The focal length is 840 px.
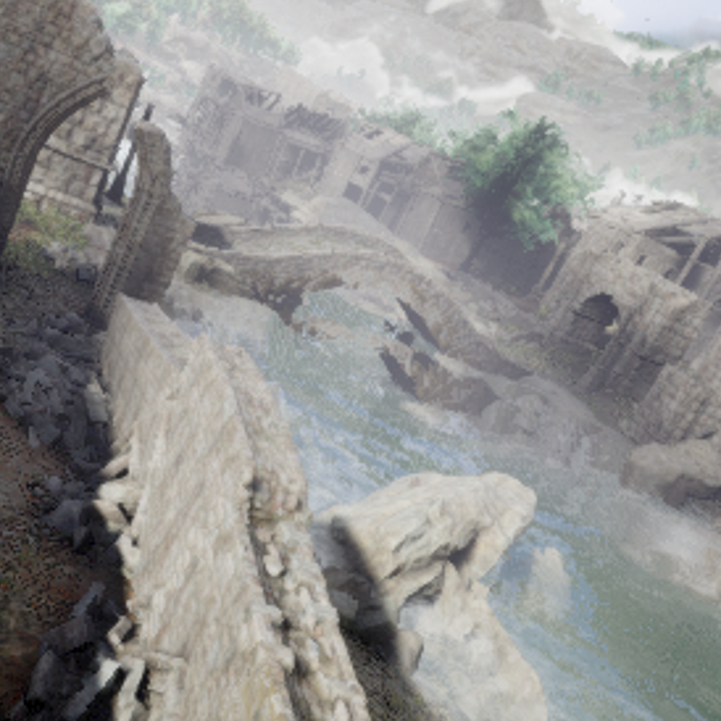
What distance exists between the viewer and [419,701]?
14.1m

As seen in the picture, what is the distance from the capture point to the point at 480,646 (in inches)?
692

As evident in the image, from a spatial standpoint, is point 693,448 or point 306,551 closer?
point 306,551

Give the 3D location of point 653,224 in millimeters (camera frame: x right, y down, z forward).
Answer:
(18939, -8991, 56584)

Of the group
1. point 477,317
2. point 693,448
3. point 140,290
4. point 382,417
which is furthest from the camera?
point 477,317

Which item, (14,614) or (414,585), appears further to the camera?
(414,585)

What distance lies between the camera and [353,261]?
37.7 meters

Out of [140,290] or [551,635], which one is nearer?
[140,290]

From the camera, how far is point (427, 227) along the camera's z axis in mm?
71920

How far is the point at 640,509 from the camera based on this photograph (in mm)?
33056

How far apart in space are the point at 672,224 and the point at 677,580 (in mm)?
32883

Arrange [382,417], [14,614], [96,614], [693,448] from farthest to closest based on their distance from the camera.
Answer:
[693,448] → [382,417] → [96,614] → [14,614]

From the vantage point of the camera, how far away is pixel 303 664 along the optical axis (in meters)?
6.94

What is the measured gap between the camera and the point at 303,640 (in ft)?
23.6

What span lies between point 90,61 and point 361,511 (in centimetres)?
1202

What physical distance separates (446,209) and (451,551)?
56701 millimetres

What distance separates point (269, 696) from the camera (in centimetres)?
615

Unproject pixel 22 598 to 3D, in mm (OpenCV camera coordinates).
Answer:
(-3940, 2747, 9596)

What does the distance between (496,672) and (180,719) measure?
34.2 feet

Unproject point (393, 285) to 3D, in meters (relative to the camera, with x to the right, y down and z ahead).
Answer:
(1.39, -3.53, 39.00)

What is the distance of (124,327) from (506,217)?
52944 mm

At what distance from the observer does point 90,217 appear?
30.4m

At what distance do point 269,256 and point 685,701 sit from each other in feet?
73.0
